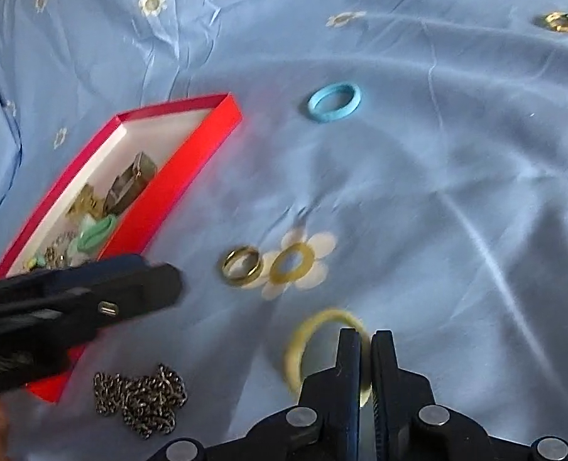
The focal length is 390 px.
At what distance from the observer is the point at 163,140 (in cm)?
38.2

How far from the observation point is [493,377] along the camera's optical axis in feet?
0.346

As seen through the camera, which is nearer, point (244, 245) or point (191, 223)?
point (244, 245)

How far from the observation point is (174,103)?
37.4 centimetres

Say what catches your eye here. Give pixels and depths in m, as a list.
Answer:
- red box (181, 176): 0.293 m

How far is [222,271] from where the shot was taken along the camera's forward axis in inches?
8.31

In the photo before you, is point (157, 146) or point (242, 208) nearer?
point (242, 208)

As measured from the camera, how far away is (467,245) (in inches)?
5.74

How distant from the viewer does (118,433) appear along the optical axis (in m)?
0.167

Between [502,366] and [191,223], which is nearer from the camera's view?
[502,366]

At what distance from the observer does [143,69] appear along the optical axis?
0.550 meters

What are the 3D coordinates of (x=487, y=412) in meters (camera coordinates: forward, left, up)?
(0.098, -0.061, -0.057)

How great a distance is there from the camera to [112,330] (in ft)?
0.729

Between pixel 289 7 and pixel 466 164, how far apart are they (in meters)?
0.374

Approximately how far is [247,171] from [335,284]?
5.05 inches

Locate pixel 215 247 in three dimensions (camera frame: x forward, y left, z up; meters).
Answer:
(0.228, 0.041, -0.010)

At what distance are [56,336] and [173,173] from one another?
0.653 feet

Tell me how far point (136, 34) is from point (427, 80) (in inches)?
20.05
